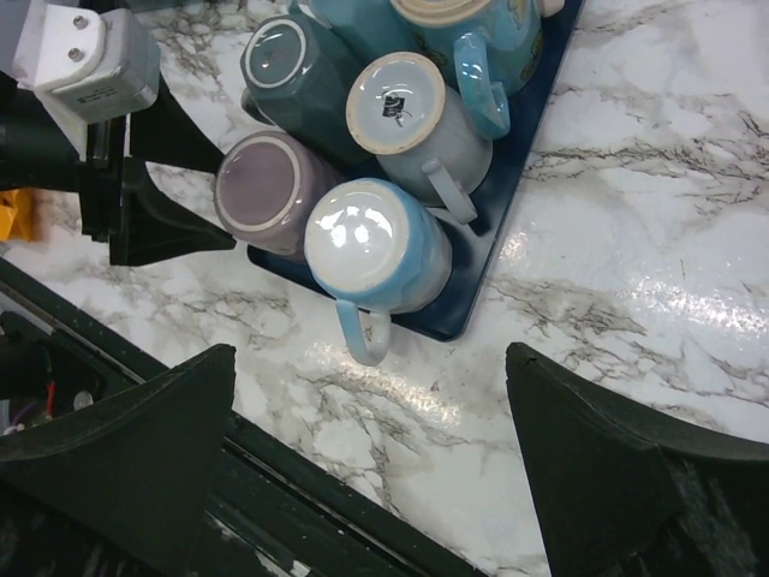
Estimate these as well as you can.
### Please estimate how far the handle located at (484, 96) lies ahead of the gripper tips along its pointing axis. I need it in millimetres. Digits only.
190

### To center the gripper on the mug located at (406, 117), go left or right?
right

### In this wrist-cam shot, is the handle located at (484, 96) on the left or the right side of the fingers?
right

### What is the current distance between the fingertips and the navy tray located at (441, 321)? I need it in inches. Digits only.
8.8

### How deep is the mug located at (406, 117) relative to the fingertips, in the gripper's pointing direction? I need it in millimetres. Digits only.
194

